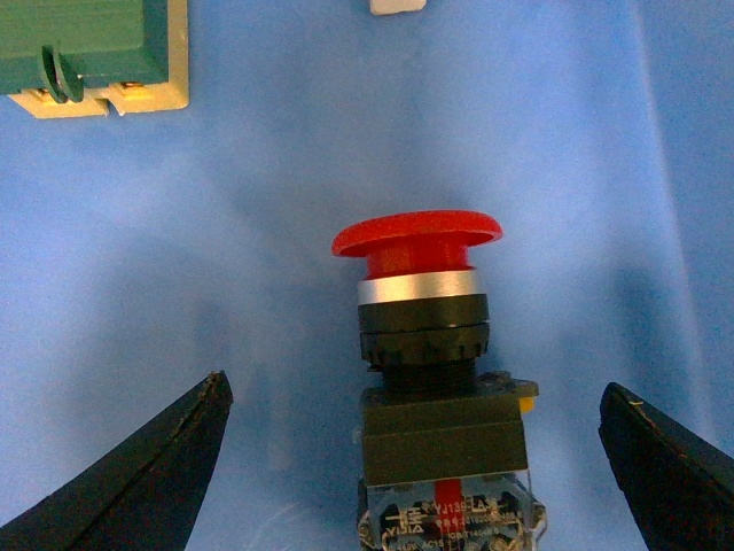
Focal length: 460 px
The scene depth at pixel <225, 530> is 118 mm.
Seen from the camera, pixel <625, 211> lies at a depth of 132 mm.
Judging by eye, pixel <407, 127> is 136 mm from the camera.
The distance from the camera to pixel <137, 505> is 69 mm.
Pixel <541, 295> sits 128 mm from the camera.
